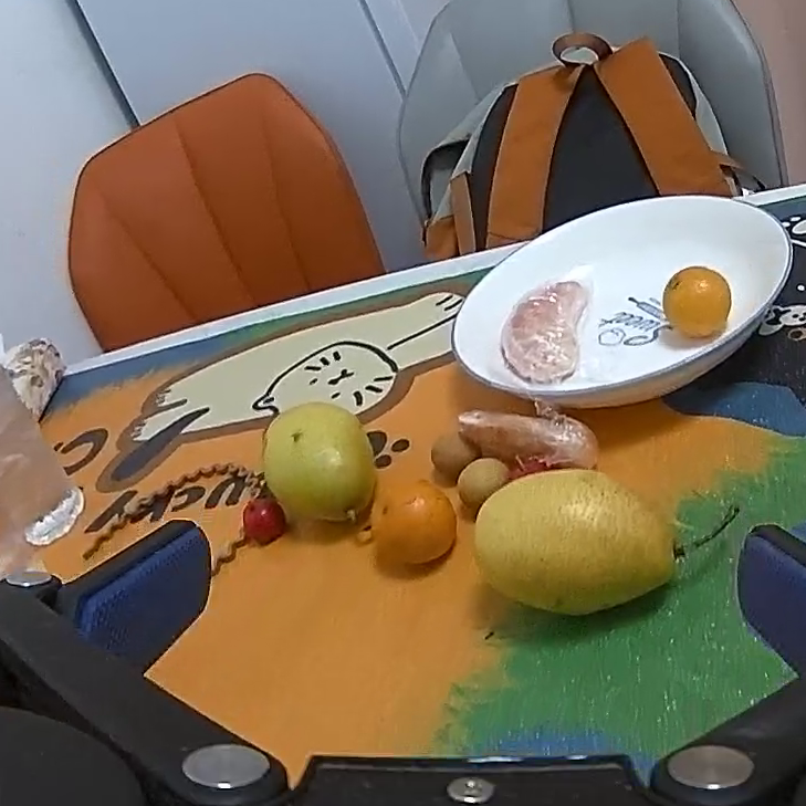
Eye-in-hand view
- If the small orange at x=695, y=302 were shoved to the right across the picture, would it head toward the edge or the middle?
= the edge
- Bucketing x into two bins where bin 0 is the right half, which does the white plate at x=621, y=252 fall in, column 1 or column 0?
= column 0
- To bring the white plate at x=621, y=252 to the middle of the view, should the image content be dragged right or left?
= left
